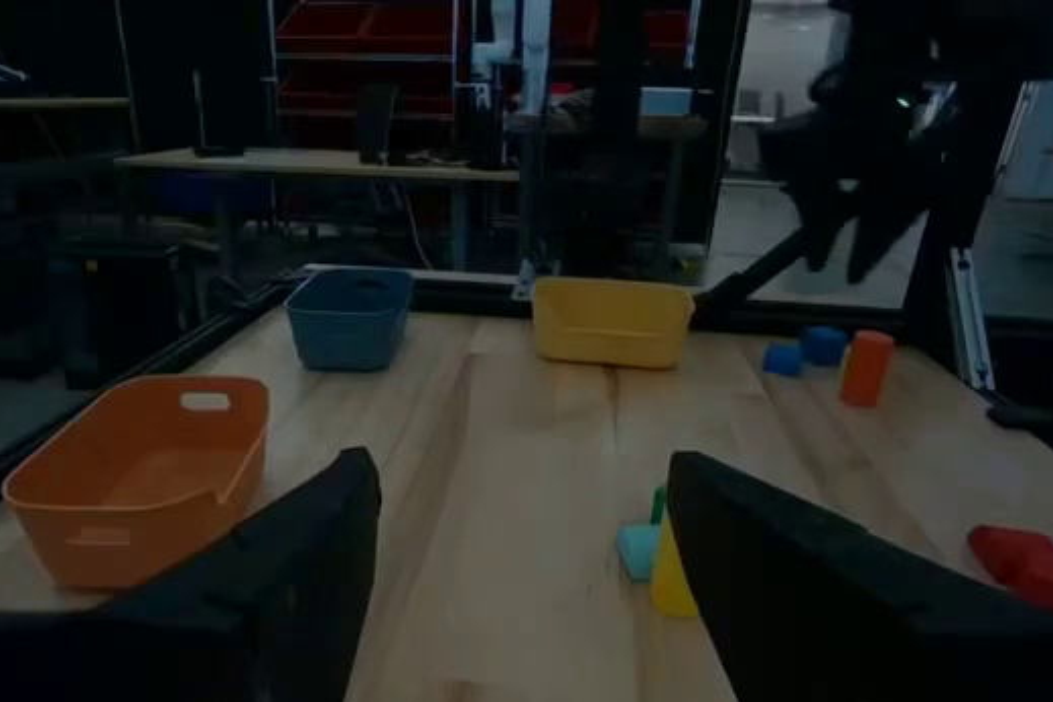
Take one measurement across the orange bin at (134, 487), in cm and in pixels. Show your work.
Physical size ≈ 15.7 cm
Opposite edges: (31, 540), (268, 404)
Size in pixels = √((268 − 31)² + (540 − 404)²) = 273 px
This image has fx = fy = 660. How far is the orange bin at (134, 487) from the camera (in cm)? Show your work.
Depth = focal length × physical size / size in pixels = 660 × 15.7 / 273 = 38.0 cm
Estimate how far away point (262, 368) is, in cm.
60.1
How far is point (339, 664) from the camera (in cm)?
8.4
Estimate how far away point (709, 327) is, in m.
0.725
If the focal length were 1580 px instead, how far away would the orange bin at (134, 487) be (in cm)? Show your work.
Depth = focal length × physical size / size in pixels = 1580 × 15.7 / 273 = 90.9 cm
